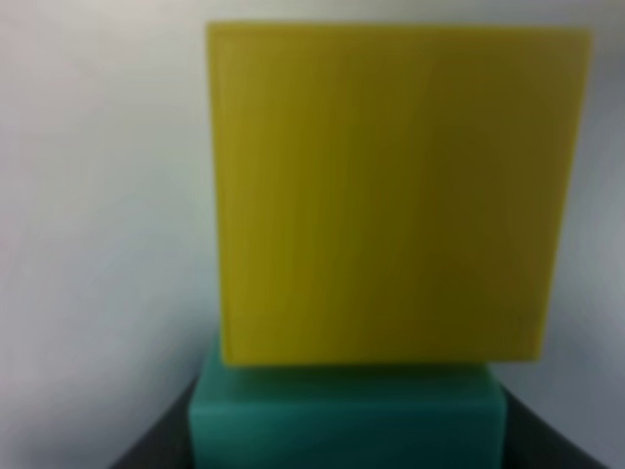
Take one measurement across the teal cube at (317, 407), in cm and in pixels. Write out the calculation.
Actual size ≈ 4.3 cm
Edge pixels: (190, 407), (505, 407)
Apparent size = 505 − 190 = 315 px
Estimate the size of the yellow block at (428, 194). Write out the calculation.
Actual size ≈ 4.2 cm
Edge pixels: (217, 194), (564, 194)
Apparent size = 564 − 217 = 347 px
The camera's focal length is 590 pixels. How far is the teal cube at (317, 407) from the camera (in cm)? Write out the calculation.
Distance = focal length × actual size / apparent size = 590 × 4.3 / 315 = 8.1 cm
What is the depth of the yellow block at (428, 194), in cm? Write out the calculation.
Distance = focal length × actual size / apparent size = 590 × 4.2 / 347 = 7.1 cm
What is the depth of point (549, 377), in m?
0.104
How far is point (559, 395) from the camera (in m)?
0.101
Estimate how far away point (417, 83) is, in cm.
6.6
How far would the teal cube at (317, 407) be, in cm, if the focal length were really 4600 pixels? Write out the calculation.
Distance = focal length × actual size / apparent size = 4600 × 4.3 / 315 = 62.8 cm
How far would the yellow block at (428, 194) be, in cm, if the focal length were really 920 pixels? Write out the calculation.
Distance = focal length × actual size / apparent size = 920 × 4.2 / 347 = 11.1 cm
